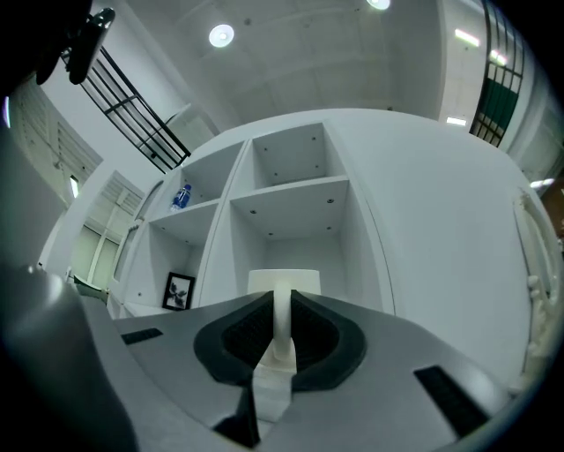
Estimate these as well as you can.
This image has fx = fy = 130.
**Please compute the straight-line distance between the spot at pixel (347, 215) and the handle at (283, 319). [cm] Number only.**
24.3

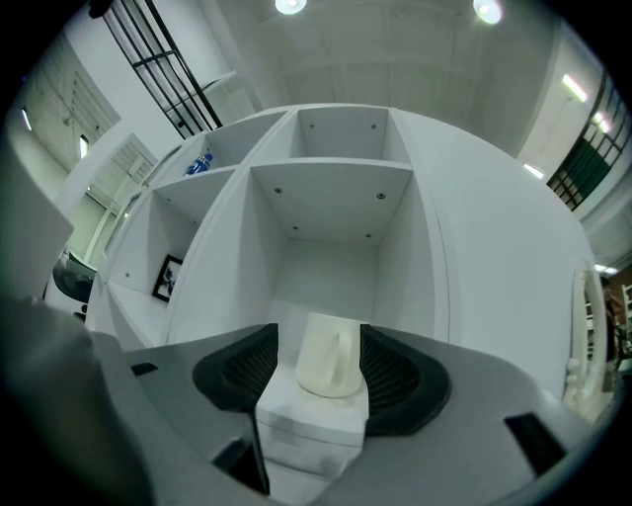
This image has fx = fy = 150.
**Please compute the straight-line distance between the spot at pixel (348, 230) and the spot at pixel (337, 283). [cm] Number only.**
12.9

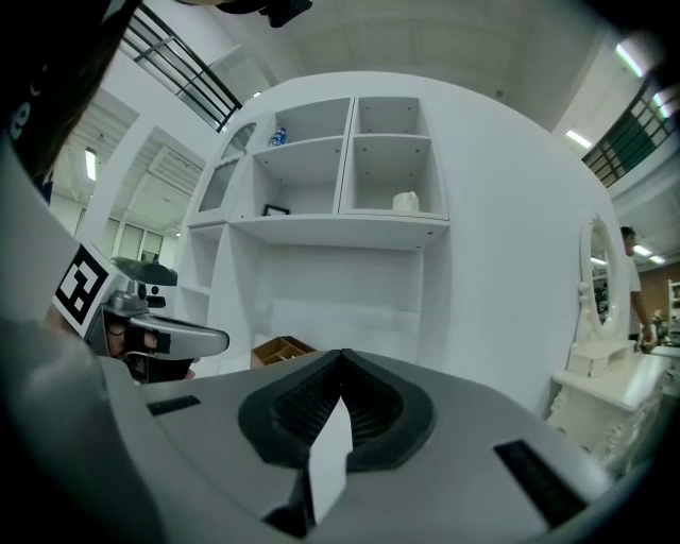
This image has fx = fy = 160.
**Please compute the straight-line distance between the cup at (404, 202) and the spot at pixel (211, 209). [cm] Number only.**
69.1

